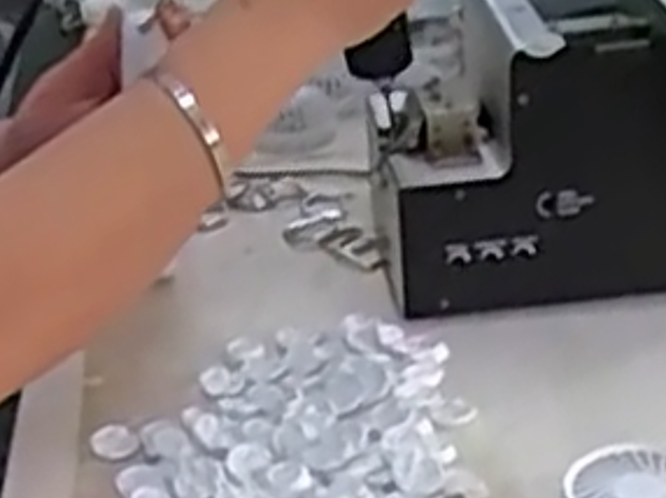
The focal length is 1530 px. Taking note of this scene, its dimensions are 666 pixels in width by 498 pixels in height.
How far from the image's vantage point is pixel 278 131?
0.952 meters

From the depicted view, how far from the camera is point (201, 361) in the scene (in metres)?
0.760

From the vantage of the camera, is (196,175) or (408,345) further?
(408,345)

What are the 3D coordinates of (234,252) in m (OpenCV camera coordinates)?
(-0.056, 0.002, 0.873)

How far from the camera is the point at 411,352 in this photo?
745 mm

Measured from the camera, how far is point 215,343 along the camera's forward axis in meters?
0.778

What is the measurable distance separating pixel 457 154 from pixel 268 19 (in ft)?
0.465

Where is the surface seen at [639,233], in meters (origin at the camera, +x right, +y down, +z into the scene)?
(0.150, -0.008, 0.774)

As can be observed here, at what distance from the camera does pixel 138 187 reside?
657 millimetres

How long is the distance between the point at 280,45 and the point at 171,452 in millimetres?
188

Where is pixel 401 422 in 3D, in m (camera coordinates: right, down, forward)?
(0.030, 0.077, 0.689)

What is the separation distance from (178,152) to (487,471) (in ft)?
0.634

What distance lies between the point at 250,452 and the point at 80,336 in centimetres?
9.0

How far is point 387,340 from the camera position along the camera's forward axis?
75.0 cm

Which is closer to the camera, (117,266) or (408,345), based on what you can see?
(117,266)

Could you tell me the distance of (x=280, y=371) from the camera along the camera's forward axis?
2.439 feet

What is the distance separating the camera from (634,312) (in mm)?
785

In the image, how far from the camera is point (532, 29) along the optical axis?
74.2 cm

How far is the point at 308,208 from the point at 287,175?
1.76 inches

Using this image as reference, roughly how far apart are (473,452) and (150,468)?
0.468 feet
